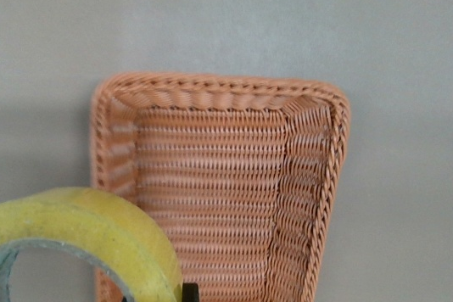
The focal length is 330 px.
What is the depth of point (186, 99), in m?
0.326
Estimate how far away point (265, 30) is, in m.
0.331
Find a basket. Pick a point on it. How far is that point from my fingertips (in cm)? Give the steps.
Where the fingertips would meet: at (162, 300), depth ≈ 16.4 cm
Basket: at (230, 159), depth ≈ 36.6 cm
Forward = object depth − fingertip depth = 36.6 − 16.4 = 20.2 cm
Right of the fingertips ≈ 6.2 cm
Down from the fingertips ≈ -8.4 cm
Distance = √(forward² + right² + down²) = √(20.2² + 6.2² + (-8.4)²) = 22.7 cm
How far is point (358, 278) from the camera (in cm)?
42.3
